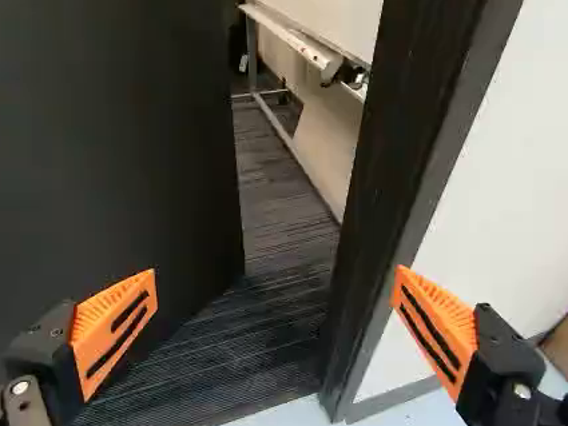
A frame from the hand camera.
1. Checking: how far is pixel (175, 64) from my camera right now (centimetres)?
65.5 centimetres
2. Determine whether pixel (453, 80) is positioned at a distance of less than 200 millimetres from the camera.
Nope
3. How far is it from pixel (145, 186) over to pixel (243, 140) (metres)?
1.335 metres
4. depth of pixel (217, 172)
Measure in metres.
0.906 metres
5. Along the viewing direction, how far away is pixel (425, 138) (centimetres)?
35.1 centimetres
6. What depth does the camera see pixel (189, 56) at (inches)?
26.5 inches
